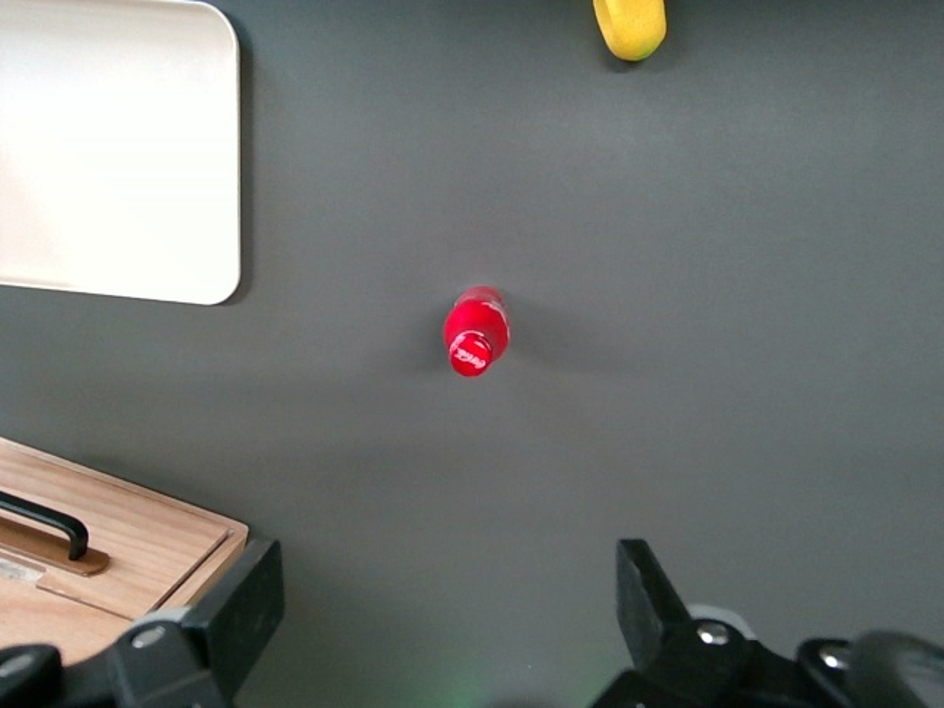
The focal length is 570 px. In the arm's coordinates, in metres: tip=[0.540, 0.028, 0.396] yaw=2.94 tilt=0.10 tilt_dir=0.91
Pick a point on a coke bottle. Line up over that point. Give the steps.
Coke bottle: at (475, 335)
Spot straight below the gripper: (479, 363)
Error right in the image: about -0.002 m
Error up in the image: about 0.017 m
Image right, in the arm's axes = (cos(yaw), sin(yaw)) = (cos(2.94), sin(2.94)) = (-0.980, 0.200)
Image up, in the arm's axes = (-sin(yaw), cos(yaw)) = (-0.200, -0.980)
Move = error right * image right + error up * image up = -0.002 * (-0.980, 0.200) + 0.017 * (-0.200, -0.980) = (-0.001, -0.017) m
Target = tip + move = (0.540, 0.028) + (-0.001, -0.017) = (0.539, 0.011) m
Length of the move = sqrt((-0.001)^2 + (-0.017)^2) = 0.017 m
Lined up before the move (within 0.02 m)? 0.017 < 0.02, so yes
